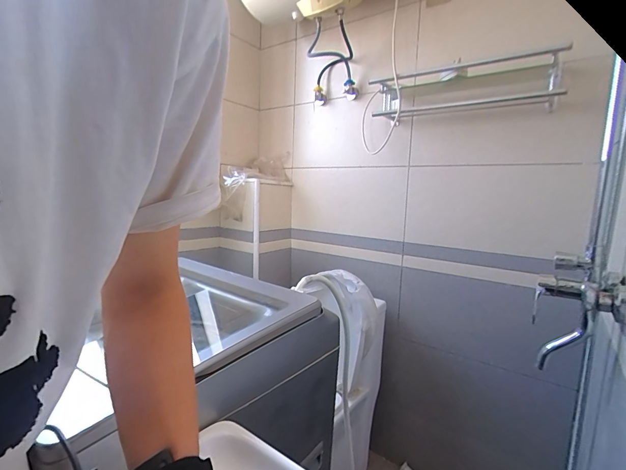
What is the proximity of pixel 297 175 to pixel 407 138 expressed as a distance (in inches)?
21.58

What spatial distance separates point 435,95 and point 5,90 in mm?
1296

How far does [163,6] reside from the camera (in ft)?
0.585

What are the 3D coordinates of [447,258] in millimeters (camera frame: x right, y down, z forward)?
(511, 88, 1292)

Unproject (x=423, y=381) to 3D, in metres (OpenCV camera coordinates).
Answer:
(0.451, 0.597, 1.383)

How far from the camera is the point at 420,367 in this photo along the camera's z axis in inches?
54.80

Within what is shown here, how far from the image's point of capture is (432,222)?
131.8cm

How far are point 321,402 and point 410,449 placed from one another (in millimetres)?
903

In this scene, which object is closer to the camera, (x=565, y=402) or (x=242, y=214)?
(x=565, y=402)

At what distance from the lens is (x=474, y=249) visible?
1244 millimetres

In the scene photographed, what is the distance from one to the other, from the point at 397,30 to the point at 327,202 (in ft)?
2.385

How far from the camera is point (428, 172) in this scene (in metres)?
1.295

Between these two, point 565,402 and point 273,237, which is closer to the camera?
point 565,402

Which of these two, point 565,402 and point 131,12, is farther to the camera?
point 565,402

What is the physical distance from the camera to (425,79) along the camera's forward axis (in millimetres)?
1188

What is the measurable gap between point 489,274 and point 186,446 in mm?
1180

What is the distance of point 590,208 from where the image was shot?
767 millimetres

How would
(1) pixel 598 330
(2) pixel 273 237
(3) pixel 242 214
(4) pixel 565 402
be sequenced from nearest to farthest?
(1) pixel 598 330 → (4) pixel 565 402 → (3) pixel 242 214 → (2) pixel 273 237

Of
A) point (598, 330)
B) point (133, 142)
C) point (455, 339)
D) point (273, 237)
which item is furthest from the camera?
point (273, 237)

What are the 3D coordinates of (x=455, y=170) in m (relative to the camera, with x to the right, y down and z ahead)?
(0.533, -0.240, 1.265)

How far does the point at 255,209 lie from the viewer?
151.0 cm

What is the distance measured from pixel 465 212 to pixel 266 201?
90.3cm

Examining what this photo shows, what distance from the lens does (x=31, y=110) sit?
152mm
